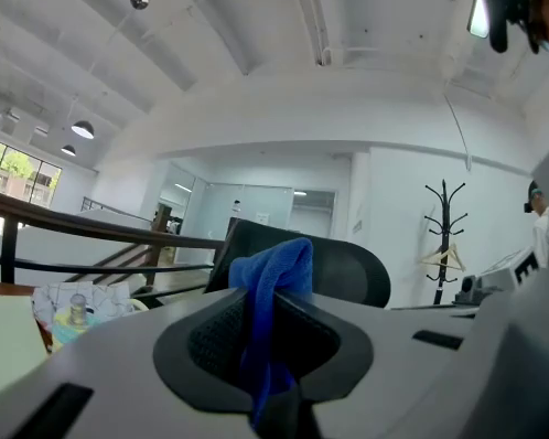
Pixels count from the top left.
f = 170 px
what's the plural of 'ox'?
oxen

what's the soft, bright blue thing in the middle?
a blue cloth

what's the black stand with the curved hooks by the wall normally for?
It's for hanging up coats, hats and bags.

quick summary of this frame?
A wide-angle view from a gripper holding a blue cloth in a white room with a black chair, a coat rack, a railing and hanging lamps.

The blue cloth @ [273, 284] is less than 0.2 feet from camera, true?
Nope.

